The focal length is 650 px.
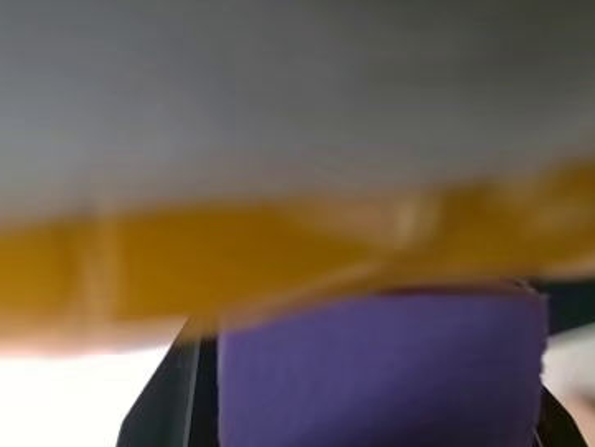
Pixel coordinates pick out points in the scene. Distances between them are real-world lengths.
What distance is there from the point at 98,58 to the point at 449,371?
0.11m

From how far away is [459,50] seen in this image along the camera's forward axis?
15.3 centimetres

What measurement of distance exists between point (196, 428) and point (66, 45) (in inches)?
4.03

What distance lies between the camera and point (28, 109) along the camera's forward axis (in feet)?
0.47

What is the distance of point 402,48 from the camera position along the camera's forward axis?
151 millimetres

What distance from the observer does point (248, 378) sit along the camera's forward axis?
0.201 ft

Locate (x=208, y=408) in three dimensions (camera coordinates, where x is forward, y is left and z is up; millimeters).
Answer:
(70, 10, -20)

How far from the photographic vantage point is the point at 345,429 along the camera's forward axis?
0.214 ft

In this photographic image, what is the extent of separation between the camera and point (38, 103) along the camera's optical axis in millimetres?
144

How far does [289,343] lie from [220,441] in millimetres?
15

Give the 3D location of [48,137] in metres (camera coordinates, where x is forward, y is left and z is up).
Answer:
(0.147, 0.057, 0.020)

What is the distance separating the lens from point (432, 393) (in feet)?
0.21

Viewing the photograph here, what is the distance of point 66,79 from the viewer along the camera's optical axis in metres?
0.14

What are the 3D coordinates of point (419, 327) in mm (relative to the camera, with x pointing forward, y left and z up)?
(60, -11, -9)

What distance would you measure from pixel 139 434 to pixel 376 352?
1.06 inches

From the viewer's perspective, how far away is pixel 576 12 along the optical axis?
0.15 m
